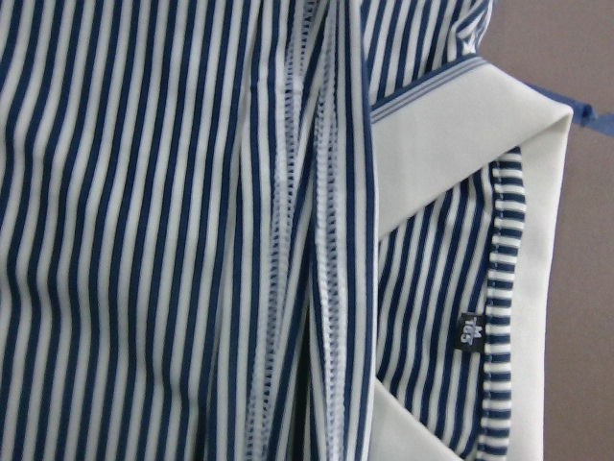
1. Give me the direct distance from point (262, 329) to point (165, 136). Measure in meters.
0.073 m
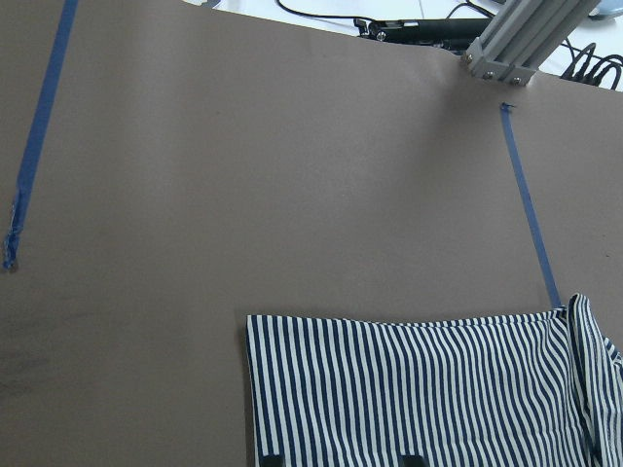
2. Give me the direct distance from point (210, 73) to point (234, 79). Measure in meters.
0.019 m
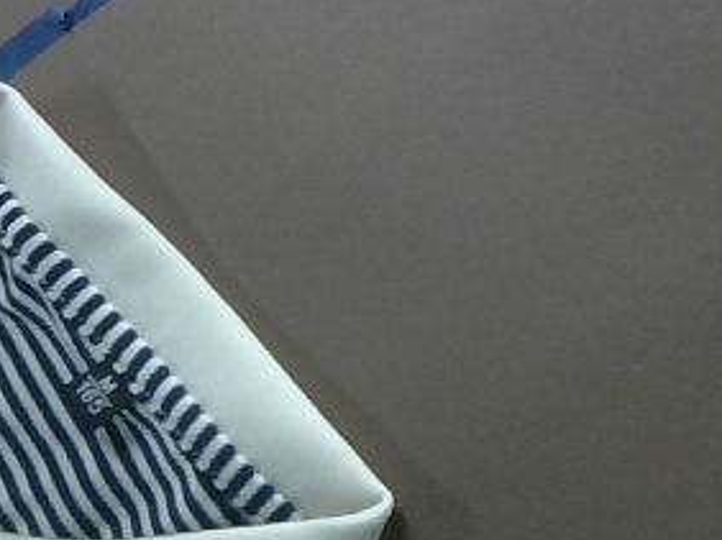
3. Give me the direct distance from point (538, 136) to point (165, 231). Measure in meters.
0.104 m
